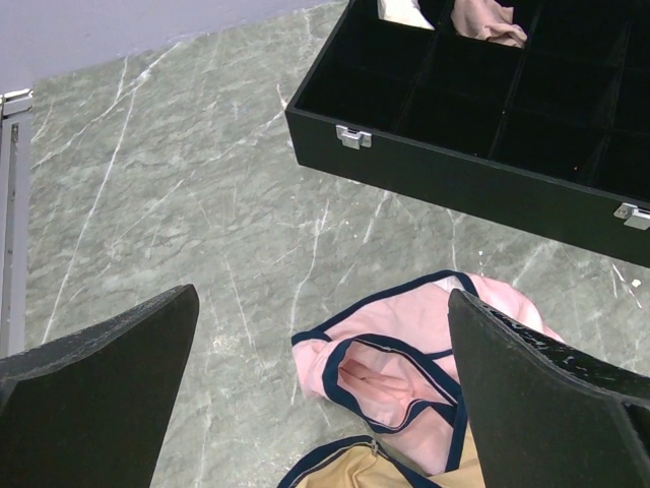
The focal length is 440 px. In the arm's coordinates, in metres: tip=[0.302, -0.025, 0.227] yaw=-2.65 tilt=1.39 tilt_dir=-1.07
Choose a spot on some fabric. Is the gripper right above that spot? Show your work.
Fabric: pixel (481, 19)
Spot straight below the gripper: (349, 389)
Error right in the image ≈ 0.135 m
Error up in the image ≈ 0.356 m
Image right, in the arm's axes = (cos(yaw), sin(yaw)) = (cos(-2.65), sin(-2.65)) = (-0.882, -0.472)
Image up, in the arm's axes = (-sin(yaw), cos(yaw)) = (0.472, -0.882)
Move = error right × image right + error up × image up = 0.135 × (-0.882, -0.472) + 0.356 × (0.472, -0.882) = (0.049, -0.378) m
Goal = tip + move = (0.302, -0.025) + (0.049, -0.378) = (0.351, -0.403) m
Distance to move = √(0.049² + (-0.378)²) = 0.381 m
Lined up (within 0.02 m)? 0.381 ≥ 0.02, so no
